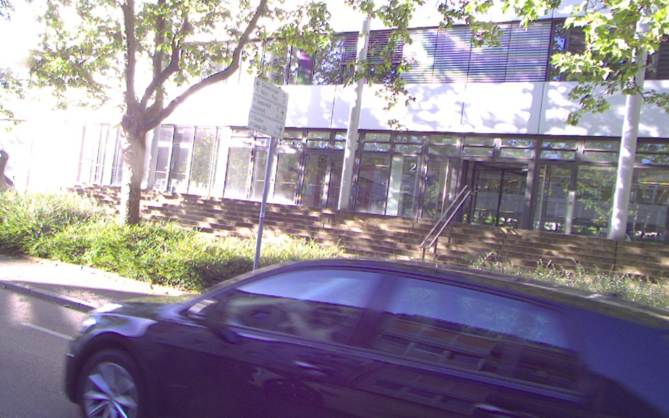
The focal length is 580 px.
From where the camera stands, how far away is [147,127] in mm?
11459

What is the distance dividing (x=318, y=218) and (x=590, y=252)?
7.32 m

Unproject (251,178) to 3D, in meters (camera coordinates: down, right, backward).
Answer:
(-1.28, -3.62, -24.93)

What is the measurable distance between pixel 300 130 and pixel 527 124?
28.1ft

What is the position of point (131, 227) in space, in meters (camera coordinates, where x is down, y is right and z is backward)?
(0.36, -4.12, -11.31)

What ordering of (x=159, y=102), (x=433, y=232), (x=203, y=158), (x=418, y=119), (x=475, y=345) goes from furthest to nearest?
(x=203, y=158)
(x=418, y=119)
(x=433, y=232)
(x=159, y=102)
(x=475, y=345)

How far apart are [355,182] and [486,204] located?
35.1m

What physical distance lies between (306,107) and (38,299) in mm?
16548

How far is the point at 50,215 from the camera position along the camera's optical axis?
12087 millimetres

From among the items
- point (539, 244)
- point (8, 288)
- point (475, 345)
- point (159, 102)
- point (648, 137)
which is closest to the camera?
point (475, 345)

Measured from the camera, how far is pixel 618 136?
19434mm

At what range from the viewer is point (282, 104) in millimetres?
9277

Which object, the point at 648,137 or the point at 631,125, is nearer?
the point at 631,125

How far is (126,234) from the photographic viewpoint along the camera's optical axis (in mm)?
11016

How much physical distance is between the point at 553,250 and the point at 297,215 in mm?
7256

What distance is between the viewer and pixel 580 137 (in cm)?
2003

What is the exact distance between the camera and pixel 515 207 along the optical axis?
54.5 m

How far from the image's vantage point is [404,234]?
1657 centimetres

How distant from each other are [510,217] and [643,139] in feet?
156

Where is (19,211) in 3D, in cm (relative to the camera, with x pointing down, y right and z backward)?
(4, -689, -1186)

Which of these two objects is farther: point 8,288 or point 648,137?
point 648,137

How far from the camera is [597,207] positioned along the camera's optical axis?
5206 centimetres

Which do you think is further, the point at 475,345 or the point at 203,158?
the point at 203,158
